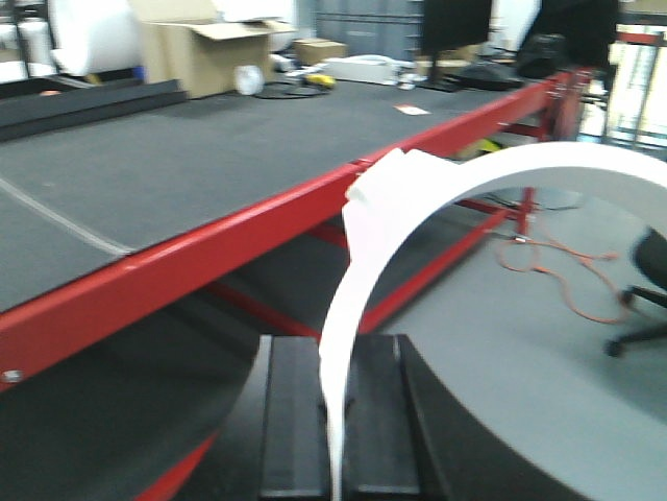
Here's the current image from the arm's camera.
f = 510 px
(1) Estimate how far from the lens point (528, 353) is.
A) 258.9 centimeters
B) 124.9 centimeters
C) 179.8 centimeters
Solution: C
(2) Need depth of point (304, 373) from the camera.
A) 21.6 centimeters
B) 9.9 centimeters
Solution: B
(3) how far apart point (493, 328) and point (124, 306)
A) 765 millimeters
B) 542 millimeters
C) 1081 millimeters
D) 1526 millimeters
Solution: D
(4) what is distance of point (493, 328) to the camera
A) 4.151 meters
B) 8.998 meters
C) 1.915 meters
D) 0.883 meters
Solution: C
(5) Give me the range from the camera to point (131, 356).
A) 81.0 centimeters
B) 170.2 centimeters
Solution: B
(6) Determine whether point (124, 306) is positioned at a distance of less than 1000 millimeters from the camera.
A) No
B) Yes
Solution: B
